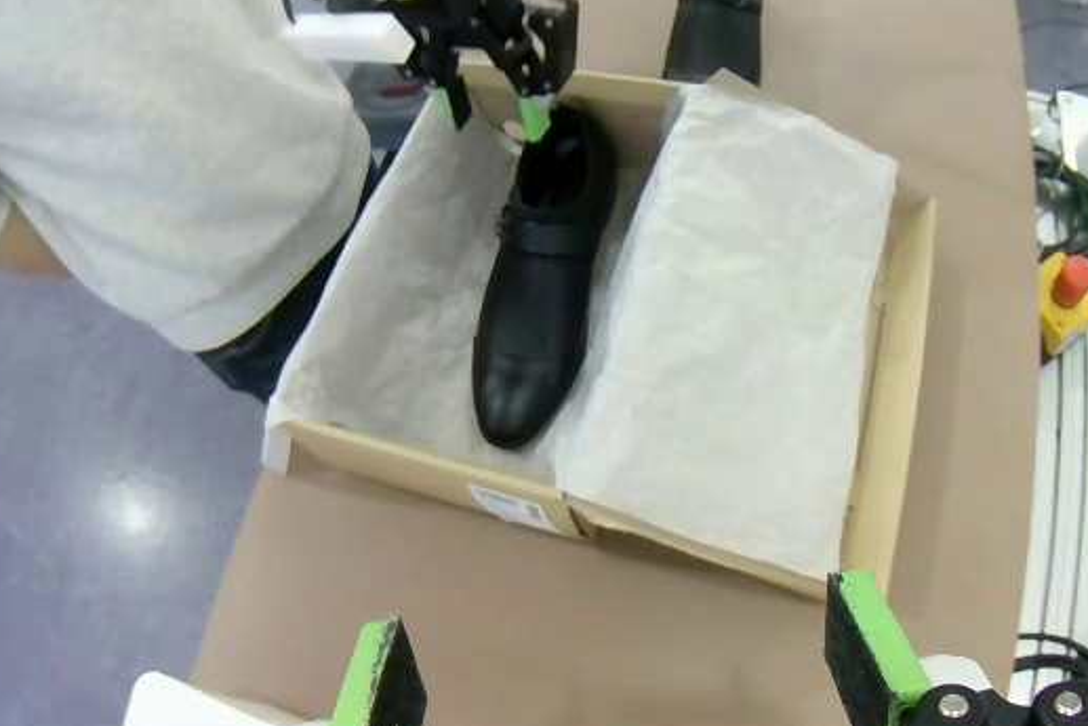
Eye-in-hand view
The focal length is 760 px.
How long do you think the shoe at (533, 316) is? (Unit: inches) Use a full sentence.
=> A ruler laid along the shoe at (533, 316) would read about 11.0 inches.
To pick up the shoe at (533, 316), how wide is it across? (Unit: inches) Use a full sentence.
=> The shoe at (533, 316) is approximately 3.0 inches in width.
Compare the white tissue paper at (716, 432) with the tissue-lined box: which one is closer to the camera? Use a full sentence.
=> Of the tissue-lined box and the white tissue paper at (716, 432), the one nearer the lens is the white tissue paper.
